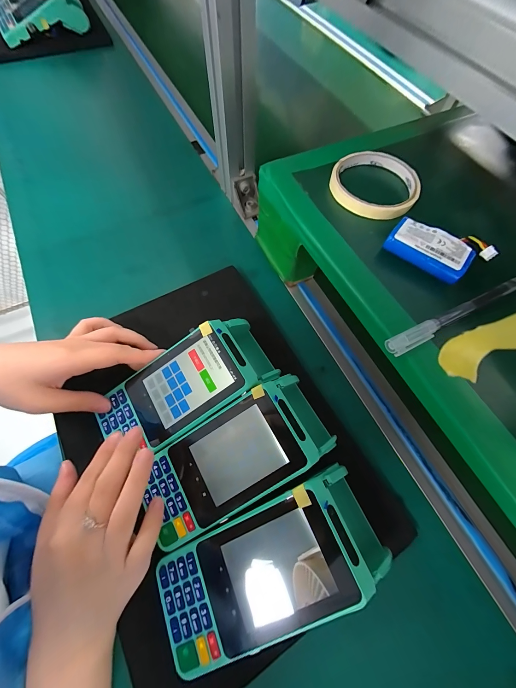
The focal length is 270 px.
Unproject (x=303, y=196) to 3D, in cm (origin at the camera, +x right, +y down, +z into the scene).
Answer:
(4.6, -14.9, 27.1)

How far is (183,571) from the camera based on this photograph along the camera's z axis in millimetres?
204

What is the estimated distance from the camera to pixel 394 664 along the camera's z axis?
1.119ft

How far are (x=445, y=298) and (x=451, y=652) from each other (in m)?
0.440

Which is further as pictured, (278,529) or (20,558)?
(20,558)

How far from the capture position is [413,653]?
1.128 feet

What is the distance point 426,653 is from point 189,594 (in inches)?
14.32

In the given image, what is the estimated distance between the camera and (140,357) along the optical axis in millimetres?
245

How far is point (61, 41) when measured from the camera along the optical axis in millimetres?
566

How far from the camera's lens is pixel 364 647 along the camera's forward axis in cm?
37.2

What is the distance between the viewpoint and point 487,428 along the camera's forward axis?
0.191 meters

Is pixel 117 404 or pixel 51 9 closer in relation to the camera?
pixel 117 404

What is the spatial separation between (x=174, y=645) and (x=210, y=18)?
502 millimetres

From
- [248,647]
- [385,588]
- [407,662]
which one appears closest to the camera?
[248,647]

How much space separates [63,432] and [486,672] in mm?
542

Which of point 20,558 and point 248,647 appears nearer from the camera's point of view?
point 248,647

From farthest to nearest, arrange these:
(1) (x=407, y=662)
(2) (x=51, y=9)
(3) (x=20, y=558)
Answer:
(2) (x=51, y=9) > (1) (x=407, y=662) > (3) (x=20, y=558)

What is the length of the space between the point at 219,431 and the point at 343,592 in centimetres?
13.5

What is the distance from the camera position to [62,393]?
230 mm

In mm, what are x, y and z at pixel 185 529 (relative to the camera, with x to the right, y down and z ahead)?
(-58, 149, 214)

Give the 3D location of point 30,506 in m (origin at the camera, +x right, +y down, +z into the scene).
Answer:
(-0.184, 0.131, 0.216)

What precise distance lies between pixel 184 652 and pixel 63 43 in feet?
3.285

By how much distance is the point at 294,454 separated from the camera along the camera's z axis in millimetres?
211
